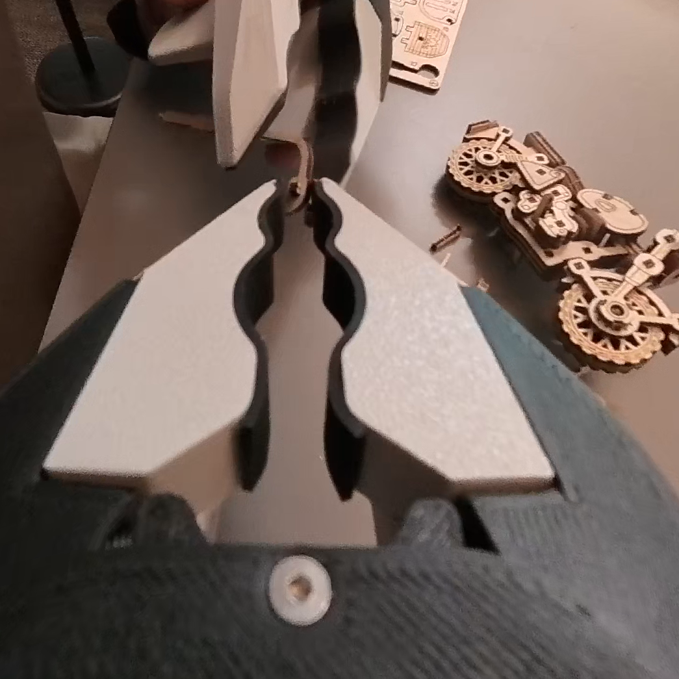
1. Please determine how far apart point (253, 197) and the part-built wooden motorcycle at (569, 253) are.
The vector from point (253, 197) to the part-built wooden motorcycle at (569, 253) has a length of 14.6cm.
2. depth of the part-built wooden motorcycle at (569, 253)
The camera sees the part-built wooden motorcycle at (569, 253) at a depth of 21.1cm.
3. Which is further into the scene, point (557, 587) or point (439, 119)?
Looking at point (557, 587) and point (439, 119), the one further back is point (439, 119).
4. Distance, point (245, 372) to point (557, 587)?
Point (245, 372) and point (557, 587) sit about 4.4cm from each other.
5. Which is farther out, point (253, 197) or point (169, 46)?
Of the pair point (253, 197) and point (169, 46), the one farther out is point (169, 46).
